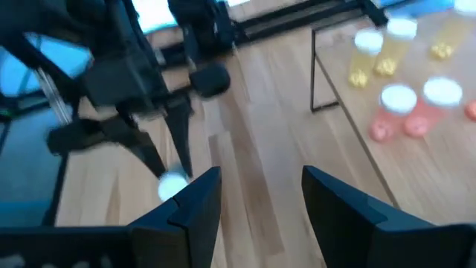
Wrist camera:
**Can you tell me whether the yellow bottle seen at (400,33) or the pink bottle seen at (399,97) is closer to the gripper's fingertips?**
the pink bottle

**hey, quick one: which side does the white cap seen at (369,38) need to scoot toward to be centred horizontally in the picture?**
left

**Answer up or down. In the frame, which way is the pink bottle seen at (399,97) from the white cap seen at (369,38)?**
down

